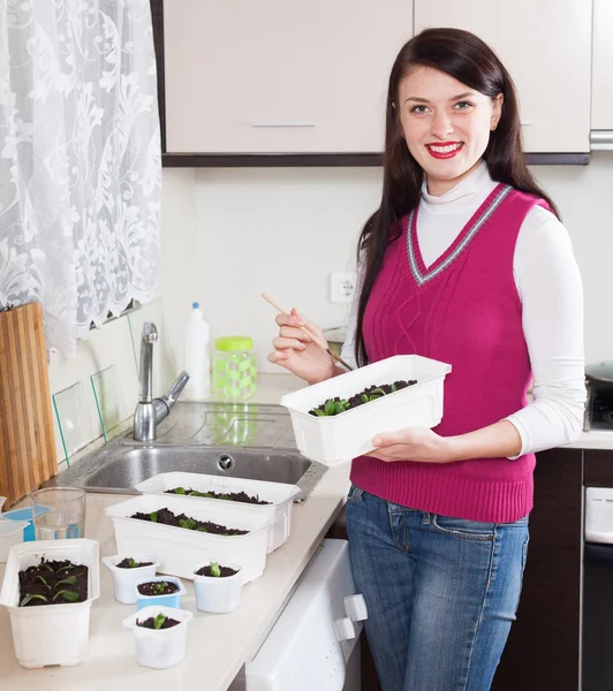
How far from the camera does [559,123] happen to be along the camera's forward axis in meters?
2.32

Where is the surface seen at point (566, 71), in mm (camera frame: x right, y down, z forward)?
(594, -625, 2291)

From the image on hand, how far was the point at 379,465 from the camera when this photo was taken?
1.64 m

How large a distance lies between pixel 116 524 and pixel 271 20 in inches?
53.5

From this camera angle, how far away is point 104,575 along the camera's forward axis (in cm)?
155

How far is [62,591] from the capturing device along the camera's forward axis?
1292mm

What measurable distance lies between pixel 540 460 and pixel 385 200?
82 cm

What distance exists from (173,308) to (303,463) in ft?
2.47

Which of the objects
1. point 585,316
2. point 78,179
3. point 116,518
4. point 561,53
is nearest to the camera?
point 116,518

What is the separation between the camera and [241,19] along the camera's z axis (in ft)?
7.84

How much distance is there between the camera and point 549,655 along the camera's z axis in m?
2.31

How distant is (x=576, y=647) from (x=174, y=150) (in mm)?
1518

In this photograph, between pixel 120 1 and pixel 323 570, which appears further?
pixel 120 1

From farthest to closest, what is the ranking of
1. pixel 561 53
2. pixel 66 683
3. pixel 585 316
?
1. pixel 585 316
2. pixel 561 53
3. pixel 66 683

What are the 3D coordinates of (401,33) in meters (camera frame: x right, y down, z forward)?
(0.22, -0.72, 2.33)

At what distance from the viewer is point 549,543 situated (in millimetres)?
2279

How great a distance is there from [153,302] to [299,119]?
0.60m

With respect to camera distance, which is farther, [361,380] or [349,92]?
[349,92]

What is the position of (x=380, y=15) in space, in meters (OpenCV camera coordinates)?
(0.17, -0.77, 2.33)

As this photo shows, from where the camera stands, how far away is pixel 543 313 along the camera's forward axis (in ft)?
4.91

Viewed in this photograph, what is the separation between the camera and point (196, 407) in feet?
8.45

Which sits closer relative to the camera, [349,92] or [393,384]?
[393,384]

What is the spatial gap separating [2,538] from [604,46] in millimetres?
1669
